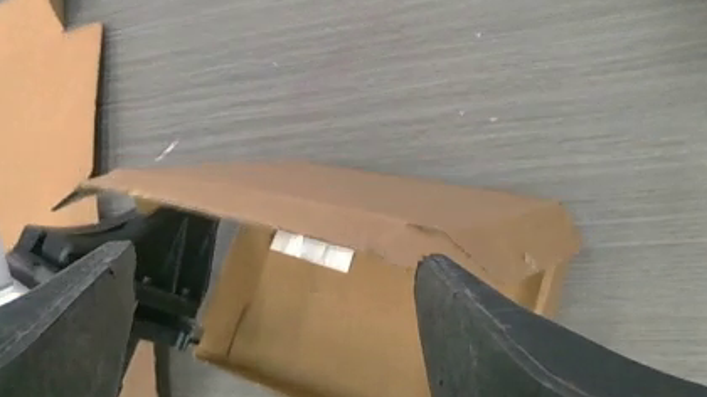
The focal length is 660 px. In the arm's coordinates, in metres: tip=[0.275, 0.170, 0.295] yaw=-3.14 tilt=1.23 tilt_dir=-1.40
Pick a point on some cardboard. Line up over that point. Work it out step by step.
Cardboard: at (313, 332)
Where the gripper would land: (486, 351)
Gap right in the picture ≈ -0.111 m
Gap up in the picture ≈ 0.015 m
Picture right, in the arm's axes = (cos(yaw), sin(yaw)) = (cos(-3.14), sin(-3.14)) = (-1.000, -0.002)
Picture up, in the arm's axes = (-sin(yaw), cos(yaw)) = (0.002, -1.000)
Move = gap right · picture right + gap up · picture up = -0.111 · (-1.000, -0.002) + 0.015 · (0.002, -1.000) = (0.111, -0.015) m
Target = tip + move = (0.275, 0.170) + (0.111, -0.015) = (0.386, 0.155) m
Distance to move = √(0.111² + (-0.015)²) = 0.112 m
Already lined up (within 0.02 m)? 0.112 ≥ 0.02, so no
